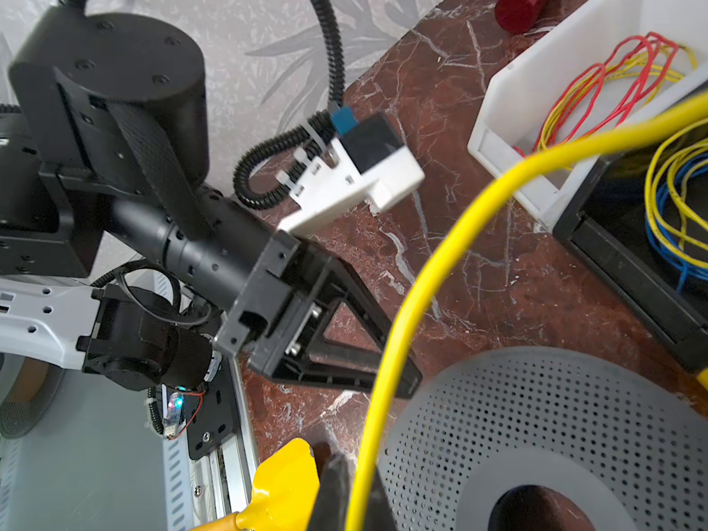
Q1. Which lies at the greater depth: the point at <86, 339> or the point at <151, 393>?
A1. the point at <151, 393>

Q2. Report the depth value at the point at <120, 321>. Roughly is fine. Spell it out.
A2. thirty-five centimetres

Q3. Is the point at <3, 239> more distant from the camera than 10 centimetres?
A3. yes

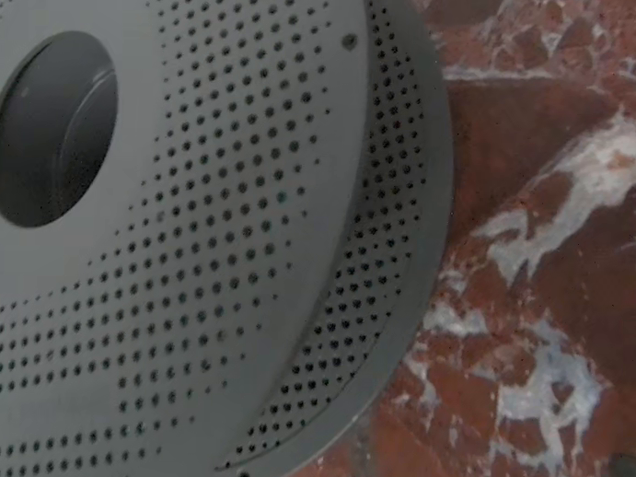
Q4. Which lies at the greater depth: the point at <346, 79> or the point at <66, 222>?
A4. the point at <66, 222>

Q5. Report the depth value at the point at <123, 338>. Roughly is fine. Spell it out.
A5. fifteen centimetres

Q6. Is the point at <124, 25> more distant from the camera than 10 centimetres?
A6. yes

